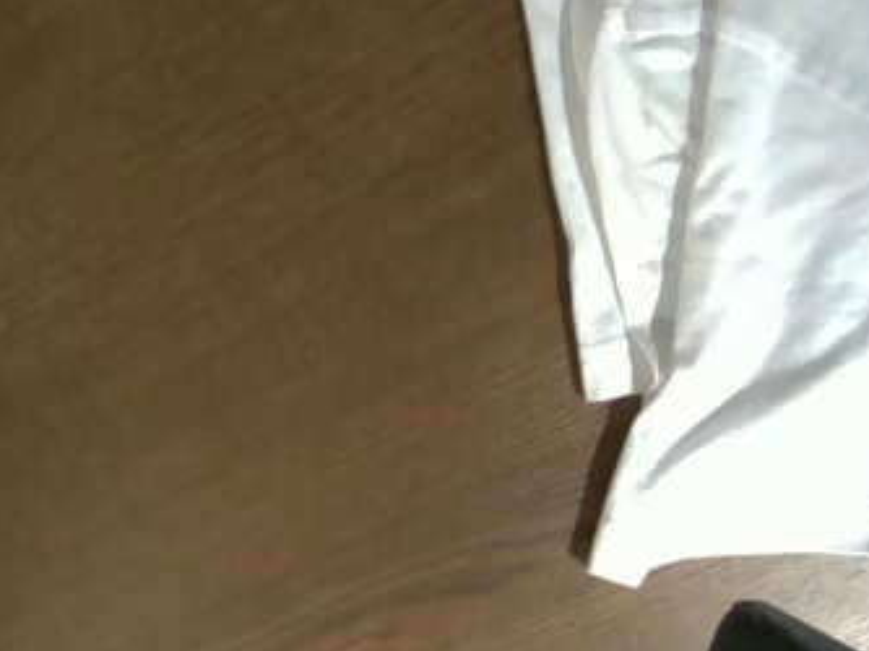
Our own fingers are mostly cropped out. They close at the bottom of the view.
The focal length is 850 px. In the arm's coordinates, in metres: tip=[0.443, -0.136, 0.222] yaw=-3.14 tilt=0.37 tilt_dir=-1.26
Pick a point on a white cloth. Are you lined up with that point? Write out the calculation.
White cloth: pixel (849, 42)
Where the gripper would land: (391, 374)
Gap right in the picture ≈ 0.153 m
Gap up in the picture ≈ 0.118 m
Picture right, in the arm's axes = (cos(yaw), sin(yaw)) = (cos(-3.14), sin(-3.14)) = (-1.000, -0.002)
Picture up, in the arm's axes = (-sin(yaw), cos(yaw)) = (0.002, -1.000)
Move = gap right × picture right + gap up × picture up = 0.153 × (-1.000, -0.002) + 0.118 × (0.002, -1.000) = (-0.153, -0.118) m
Goal = tip + move = (0.443, -0.136) + (-0.153, -0.118) = (0.290, -0.254) m
Length of the move = √((-0.153)² + (-0.118)²) = 0.193 m
Lined up (within 0.02 m)? 0.193 ≥ 0.02, so no
